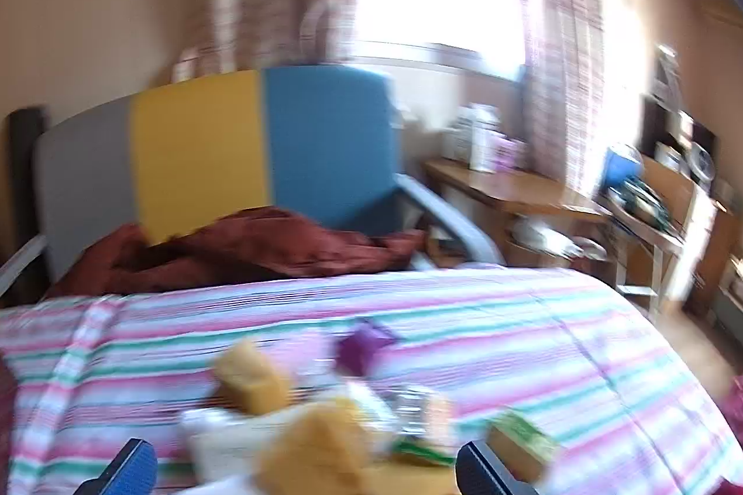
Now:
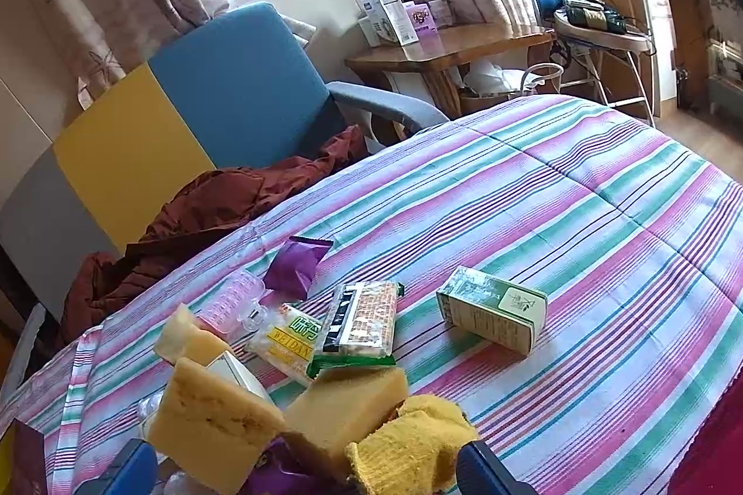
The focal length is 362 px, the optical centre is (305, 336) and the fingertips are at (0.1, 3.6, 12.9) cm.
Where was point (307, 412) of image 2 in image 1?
[383, 482]
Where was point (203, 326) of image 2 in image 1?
[269, 365]
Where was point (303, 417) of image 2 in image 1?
[377, 485]
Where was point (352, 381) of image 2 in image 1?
[422, 468]
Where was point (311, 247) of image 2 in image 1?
[382, 337]
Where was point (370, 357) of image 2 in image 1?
[434, 453]
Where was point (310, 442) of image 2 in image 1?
out of view
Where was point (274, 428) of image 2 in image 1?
[357, 488]
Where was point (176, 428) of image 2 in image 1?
[290, 464]
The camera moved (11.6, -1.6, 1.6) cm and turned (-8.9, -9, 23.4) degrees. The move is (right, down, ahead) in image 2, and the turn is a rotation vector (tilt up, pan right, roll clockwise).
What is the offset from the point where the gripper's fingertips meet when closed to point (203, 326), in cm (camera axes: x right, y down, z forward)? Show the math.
Match in image 1: (269, 365)
Lens distortion: small
Corrected for the turn = (269, 365) rotated by (8.9, 9, -23.4) degrees = (328, 310)
Disparity in x = 328 − 203 = 125 px
Pixels from centre = 328 − 305 = 23 px
Depth = (focal length × move right − pixels from centre × move ahead) ÷ disparity = (362 × 11.6 − 23 × 1.6) ÷ 125 = (4199.2 − 36.8) ÷ 125 = 4162.4 ÷ 125 = 33.3 cm
Right of the camera ≈ -9.6 cm
Down from the camera ≈ -1.0 cm
From the fingertips = (right, down, depth) − fingertips = (-9.6, -1.0, 33.3) − (0.1, 3.6, 12.9) = (-9.7, -4.6, 20.4) cm
Between the fingers? no
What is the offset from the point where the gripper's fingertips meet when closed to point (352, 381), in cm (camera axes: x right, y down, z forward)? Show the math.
Match in image 1: (422, 468)
Lens distortion: too large to triangulate
Depth ≈ 21.1 cm
Right of the camera = (x − centre x) × depth ÷ focal length = (352 − 305) × 21.1 ÷ 362 = 2.7 cm
Down from the camera = (y − centre y) × depth ÷ focal length = (381 − 336) × 21.1 ÷ 362 = 2.6 cm
From the fingertips = (right, down, depth) − fingertips = (2.7, 2.6, 21.1) − (0.1, 3.6, 12.9) = (2.6, -1.0, 8.2) cm
Between the fingers? no
